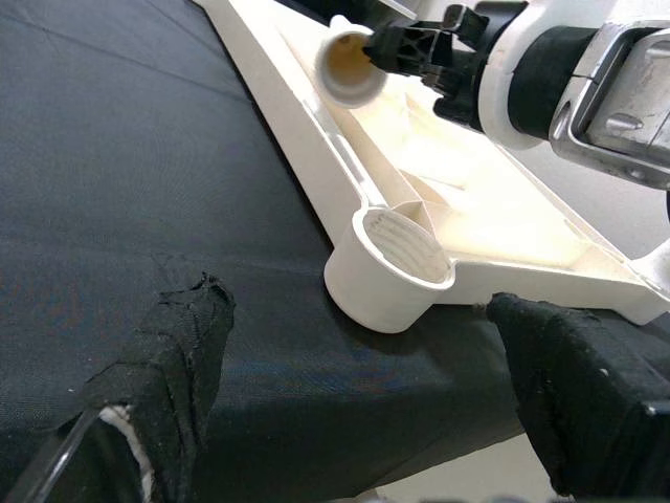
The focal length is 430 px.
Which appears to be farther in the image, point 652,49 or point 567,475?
point 652,49

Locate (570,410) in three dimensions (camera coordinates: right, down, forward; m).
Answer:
(0.041, 0.027, 0.073)

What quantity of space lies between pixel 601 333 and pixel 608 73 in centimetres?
13.2

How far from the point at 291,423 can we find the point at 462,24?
19.6 centimetres

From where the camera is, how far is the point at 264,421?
163 millimetres

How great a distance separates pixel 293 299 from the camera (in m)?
0.212

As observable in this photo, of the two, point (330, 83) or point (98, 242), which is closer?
point (98, 242)

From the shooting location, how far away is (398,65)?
25.1 cm

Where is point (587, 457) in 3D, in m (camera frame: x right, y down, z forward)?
(0.041, 0.033, 0.069)

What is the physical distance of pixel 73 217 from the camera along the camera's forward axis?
0.611ft

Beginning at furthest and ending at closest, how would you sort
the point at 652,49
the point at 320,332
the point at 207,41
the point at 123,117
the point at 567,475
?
the point at 207,41 → the point at 123,117 → the point at 320,332 → the point at 652,49 → the point at 567,475

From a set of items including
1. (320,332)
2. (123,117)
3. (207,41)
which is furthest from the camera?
(207,41)

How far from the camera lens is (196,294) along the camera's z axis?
0.086 metres

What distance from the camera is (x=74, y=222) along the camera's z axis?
18.4 cm

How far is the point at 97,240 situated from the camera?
182 mm

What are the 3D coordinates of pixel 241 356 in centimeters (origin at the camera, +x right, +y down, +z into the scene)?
(-3.8, 4.2, 17.3)

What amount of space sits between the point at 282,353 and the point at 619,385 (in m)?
0.141

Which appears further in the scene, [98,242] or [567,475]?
[98,242]

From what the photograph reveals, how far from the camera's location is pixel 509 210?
44.1 cm

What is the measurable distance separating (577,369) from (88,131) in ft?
0.855

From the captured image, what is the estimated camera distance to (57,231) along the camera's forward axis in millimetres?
176

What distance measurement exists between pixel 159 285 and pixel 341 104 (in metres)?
0.185

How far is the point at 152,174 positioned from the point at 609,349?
23.0cm
